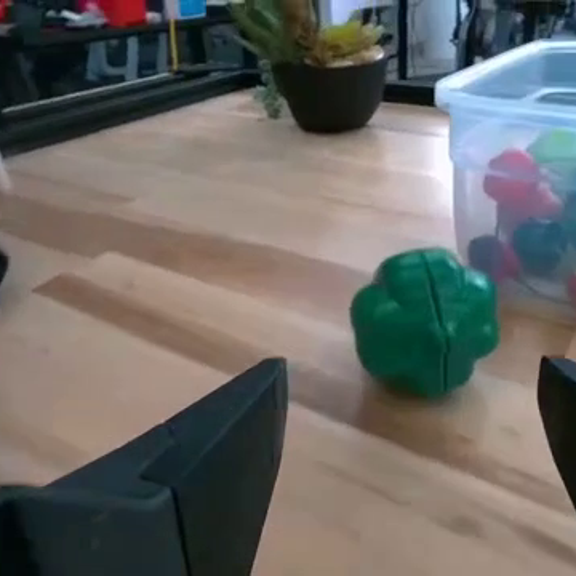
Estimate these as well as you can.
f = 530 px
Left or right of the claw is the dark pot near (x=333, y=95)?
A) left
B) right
A
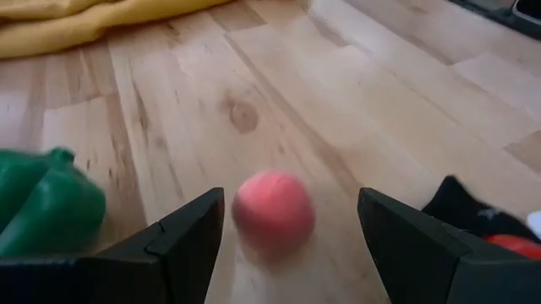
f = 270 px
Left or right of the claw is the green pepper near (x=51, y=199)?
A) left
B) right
A
